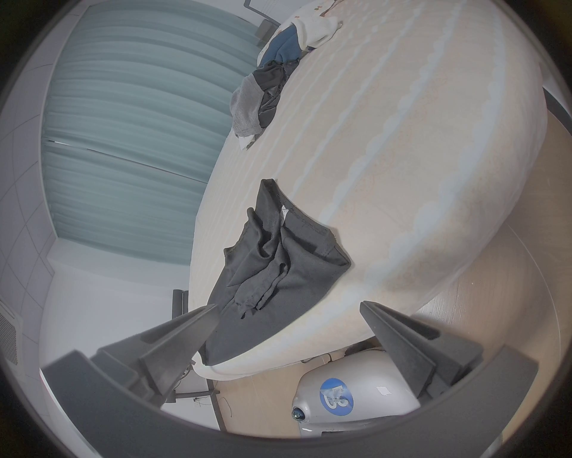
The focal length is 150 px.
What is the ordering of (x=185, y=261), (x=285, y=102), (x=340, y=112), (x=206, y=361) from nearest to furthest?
(x=340, y=112)
(x=285, y=102)
(x=206, y=361)
(x=185, y=261)

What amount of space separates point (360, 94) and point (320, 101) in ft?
0.27

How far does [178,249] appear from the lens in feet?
6.95

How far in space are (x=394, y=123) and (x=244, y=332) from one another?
1.144ft

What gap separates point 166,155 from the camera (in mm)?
1254

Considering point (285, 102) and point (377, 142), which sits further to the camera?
point (285, 102)

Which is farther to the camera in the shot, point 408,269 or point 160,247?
point 160,247

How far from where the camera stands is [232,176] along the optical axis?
537 millimetres

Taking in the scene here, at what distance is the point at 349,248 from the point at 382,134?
0.374 feet

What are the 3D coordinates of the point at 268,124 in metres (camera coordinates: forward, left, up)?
(0.370, 0.048, 0.283)

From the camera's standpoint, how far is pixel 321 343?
15.4 centimetres

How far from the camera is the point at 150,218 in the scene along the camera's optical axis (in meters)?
1.62

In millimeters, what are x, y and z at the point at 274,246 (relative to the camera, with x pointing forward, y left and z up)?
(197, 15, -22)

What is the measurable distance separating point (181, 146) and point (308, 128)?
1657 millimetres

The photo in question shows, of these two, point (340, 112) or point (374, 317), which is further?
point (340, 112)

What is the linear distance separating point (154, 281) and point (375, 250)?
2.86 meters

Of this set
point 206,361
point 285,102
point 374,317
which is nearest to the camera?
point 374,317

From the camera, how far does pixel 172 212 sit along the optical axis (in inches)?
66.92

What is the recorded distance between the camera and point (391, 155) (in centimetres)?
11.1

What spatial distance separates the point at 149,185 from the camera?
136.6 cm

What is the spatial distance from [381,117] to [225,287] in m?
0.40

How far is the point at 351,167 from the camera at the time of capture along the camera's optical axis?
5.65 inches

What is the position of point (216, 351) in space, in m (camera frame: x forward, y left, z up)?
(0.333, 0.191, -0.332)
